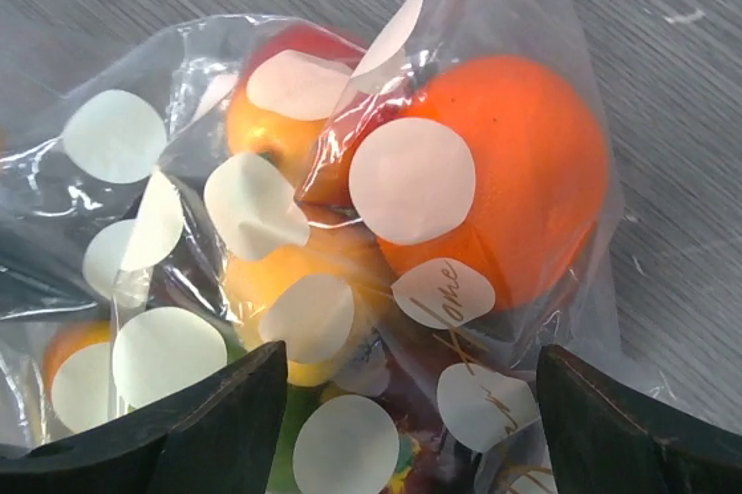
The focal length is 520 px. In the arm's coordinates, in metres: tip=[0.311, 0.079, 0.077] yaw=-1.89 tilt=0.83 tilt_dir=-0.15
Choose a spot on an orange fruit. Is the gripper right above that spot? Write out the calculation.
Orange fruit: at (532, 136)
Going straight down, the gripper lands at: (410, 353)
Error right in the picture: about 0.033 m
Error up in the picture: about 0.058 m
Picture right, in the arm's axes = (cos(yaw), sin(yaw)) = (cos(-1.89), sin(-1.89)) = (-0.314, -0.949)
Picture up, in the arm's axes = (-sin(yaw), cos(yaw)) = (0.949, -0.314)
Move = error right * picture right + error up * picture up = 0.033 * (-0.314, -0.949) + 0.058 * (0.949, -0.314) = (0.045, -0.050) m
New position = tip + move = (0.311, 0.079) + (0.045, -0.050) = (0.356, 0.029) m
Distance to move = sqrt(0.045^2 + (-0.050)^2) = 0.067 m
Lined up (within 0.02 m)? 0.067 >= 0.02, so no
